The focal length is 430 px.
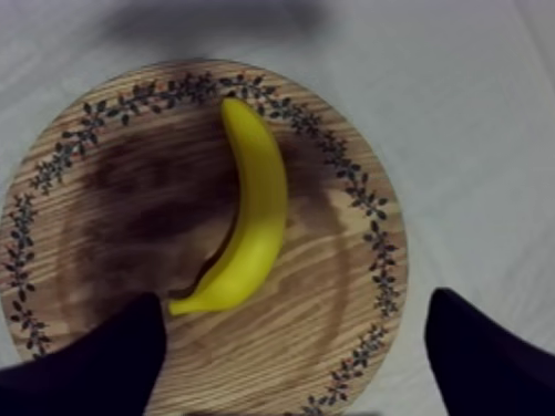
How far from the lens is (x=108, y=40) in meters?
0.265

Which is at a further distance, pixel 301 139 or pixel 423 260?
pixel 423 260

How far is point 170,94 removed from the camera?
273 mm

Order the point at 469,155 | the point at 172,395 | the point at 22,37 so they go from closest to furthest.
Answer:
1. the point at 22,37
2. the point at 172,395
3. the point at 469,155

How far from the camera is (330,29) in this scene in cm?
29.4

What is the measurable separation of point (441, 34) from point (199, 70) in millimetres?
194

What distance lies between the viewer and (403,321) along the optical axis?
33.6cm

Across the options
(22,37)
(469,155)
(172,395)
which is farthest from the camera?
(469,155)

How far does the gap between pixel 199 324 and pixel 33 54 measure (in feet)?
0.750

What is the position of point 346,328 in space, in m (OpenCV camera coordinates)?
(0.052, 0.092, 0.317)

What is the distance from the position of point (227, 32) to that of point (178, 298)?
7.44 inches

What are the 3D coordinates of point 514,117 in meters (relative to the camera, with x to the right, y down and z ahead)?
(0.208, -0.081, 0.334)

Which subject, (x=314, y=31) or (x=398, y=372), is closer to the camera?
(x=314, y=31)

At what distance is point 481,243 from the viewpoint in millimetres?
343

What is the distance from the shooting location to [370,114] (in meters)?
0.309

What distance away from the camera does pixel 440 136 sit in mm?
322

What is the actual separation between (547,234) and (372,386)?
22.3cm

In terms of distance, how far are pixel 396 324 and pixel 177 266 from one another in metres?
0.172

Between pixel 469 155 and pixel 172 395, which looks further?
pixel 469 155

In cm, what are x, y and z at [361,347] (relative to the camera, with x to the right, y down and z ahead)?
(6.4, 10.9, 31.9)

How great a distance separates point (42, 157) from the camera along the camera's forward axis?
260 millimetres

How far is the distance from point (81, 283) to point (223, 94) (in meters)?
0.165

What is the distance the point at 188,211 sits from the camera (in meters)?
0.291
